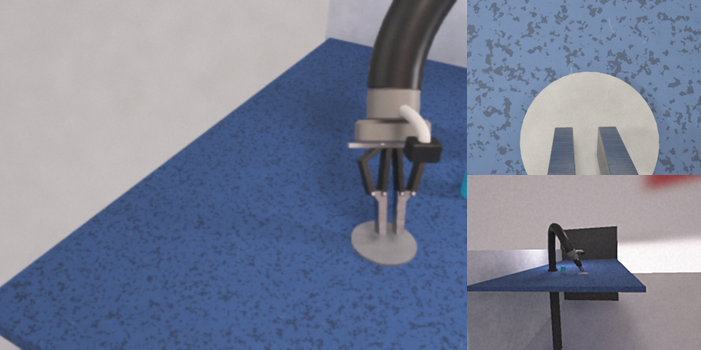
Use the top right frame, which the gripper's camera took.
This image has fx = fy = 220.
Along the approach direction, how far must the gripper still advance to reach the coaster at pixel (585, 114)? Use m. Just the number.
0.021
